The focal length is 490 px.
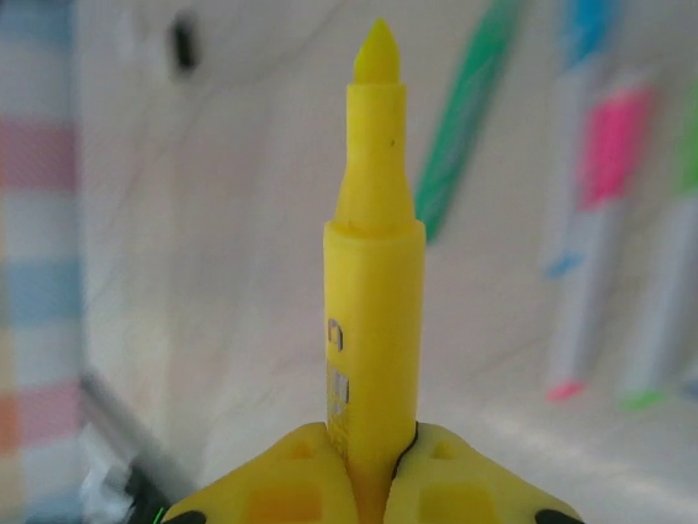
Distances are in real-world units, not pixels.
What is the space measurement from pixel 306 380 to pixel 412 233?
0.250m

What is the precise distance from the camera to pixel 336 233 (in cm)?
6.7

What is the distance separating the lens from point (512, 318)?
19.8 centimetres

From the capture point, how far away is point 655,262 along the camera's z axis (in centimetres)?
15.8

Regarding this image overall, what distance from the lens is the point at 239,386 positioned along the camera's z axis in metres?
0.361

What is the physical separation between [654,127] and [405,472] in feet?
0.479

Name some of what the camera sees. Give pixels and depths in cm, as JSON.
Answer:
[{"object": "yellow pen", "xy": [374, 312], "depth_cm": 6.7}]

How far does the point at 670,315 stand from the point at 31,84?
0.693 m

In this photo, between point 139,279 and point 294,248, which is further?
point 139,279

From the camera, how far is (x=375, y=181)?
0.064 m

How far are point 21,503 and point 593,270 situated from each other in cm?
81.2

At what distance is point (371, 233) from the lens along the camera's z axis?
66 millimetres

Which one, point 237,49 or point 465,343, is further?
point 237,49

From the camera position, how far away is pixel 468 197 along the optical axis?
0.685ft

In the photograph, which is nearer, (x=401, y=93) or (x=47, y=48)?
(x=401, y=93)

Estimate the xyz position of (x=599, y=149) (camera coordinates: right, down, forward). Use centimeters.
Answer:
(8.4, -3.8, 16.0)

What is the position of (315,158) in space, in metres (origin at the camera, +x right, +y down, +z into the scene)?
(-0.019, -0.059, 0.279)

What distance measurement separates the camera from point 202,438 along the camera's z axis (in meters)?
0.413
